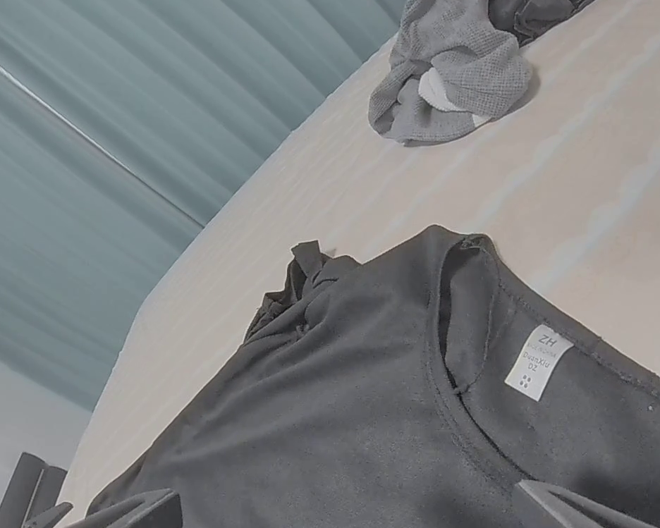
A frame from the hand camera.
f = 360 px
1. For point [266, 78] and point [69, 414], whose distance to the camera is larger?
point [69, 414]
2. Along the viewing direction, how far away is point [350, 215]?
0.38 m
3. Which object lies further away from the lens, point [53, 208] or point [532, 516]?
point [53, 208]
4. Work out how far point [250, 126] is from the camera's viewpoint.
1.46 m
